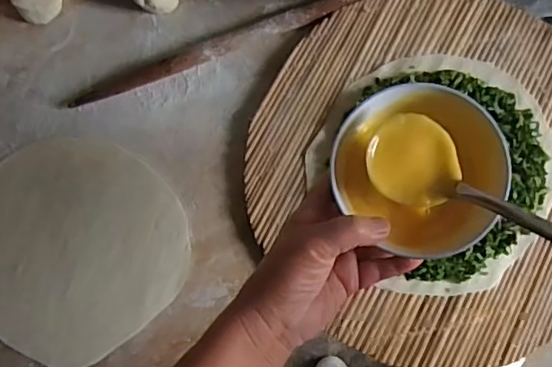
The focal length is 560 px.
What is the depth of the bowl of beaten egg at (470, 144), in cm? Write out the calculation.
Edges: (330, 170), (511, 171)
Physical span ≈ 13.3 cm
Span in the image = √((511 − 330)² + (171 − 170)²) = 181 px
Depth = focal length × physical span ÷ span in the image = 560 × 13.3 ÷ 181 = 41.1 cm
